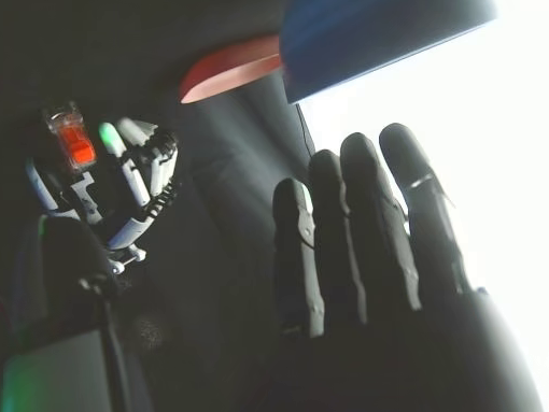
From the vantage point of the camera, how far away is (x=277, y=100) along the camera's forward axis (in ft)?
2.30

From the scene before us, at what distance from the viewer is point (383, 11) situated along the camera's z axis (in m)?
0.16

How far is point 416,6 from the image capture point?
155mm

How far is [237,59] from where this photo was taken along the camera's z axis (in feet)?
1.03

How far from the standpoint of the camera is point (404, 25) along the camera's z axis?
157 millimetres

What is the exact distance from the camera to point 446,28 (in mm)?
155
